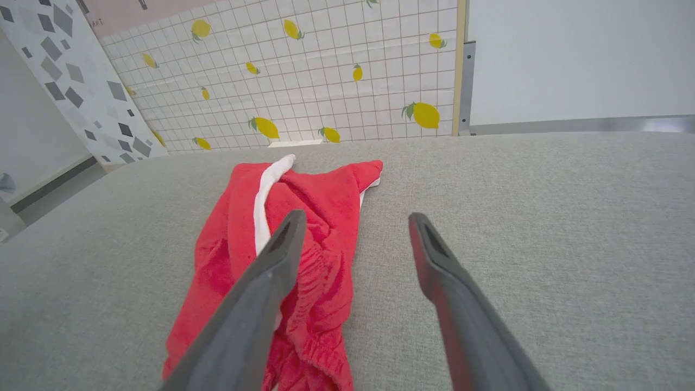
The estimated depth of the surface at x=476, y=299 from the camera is 2.7 inches.
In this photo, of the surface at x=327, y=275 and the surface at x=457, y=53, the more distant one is the surface at x=457, y=53.
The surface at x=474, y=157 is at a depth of 13.0 inches.
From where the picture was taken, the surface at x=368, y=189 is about 12.1 inches away.
